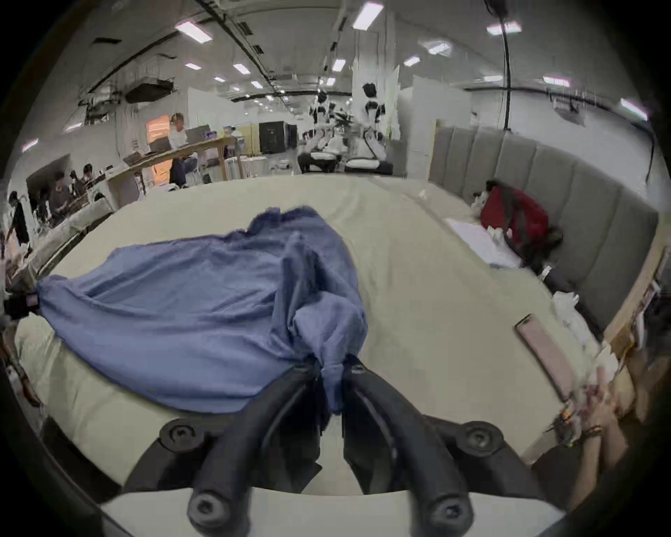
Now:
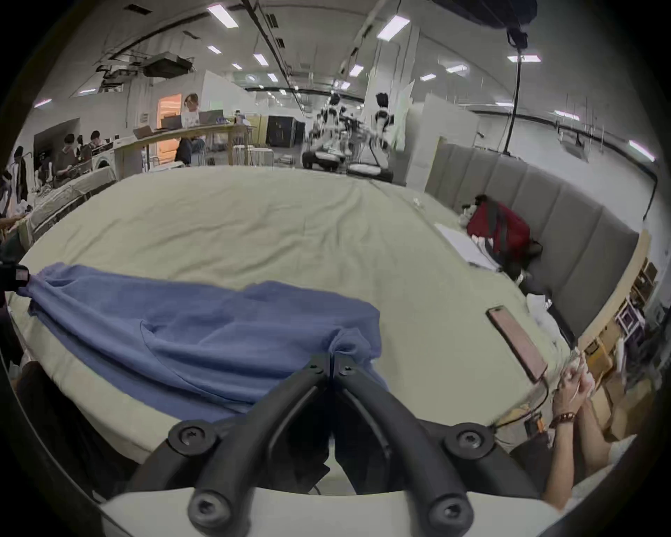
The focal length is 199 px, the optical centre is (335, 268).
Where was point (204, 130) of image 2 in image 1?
[194, 148]
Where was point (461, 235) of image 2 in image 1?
[476, 229]
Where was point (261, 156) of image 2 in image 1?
[257, 165]
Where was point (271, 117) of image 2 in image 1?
[261, 125]
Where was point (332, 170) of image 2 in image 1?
[330, 169]
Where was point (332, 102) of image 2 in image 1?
[320, 100]
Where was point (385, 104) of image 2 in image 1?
[373, 94]
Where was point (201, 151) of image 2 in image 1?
[195, 169]
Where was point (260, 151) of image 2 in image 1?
[254, 161]
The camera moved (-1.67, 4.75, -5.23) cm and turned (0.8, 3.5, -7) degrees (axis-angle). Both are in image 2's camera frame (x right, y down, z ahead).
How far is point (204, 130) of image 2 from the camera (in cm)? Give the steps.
Match in image 1: (194, 148)
Lens distortion: too large to triangulate
Depth by eye ≈ 127.1 cm
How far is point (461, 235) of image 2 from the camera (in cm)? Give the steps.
Match in image 1: (476, 229)
Lens distortion: too large to triangulate
Depth by eye ≈ 57.5 cm
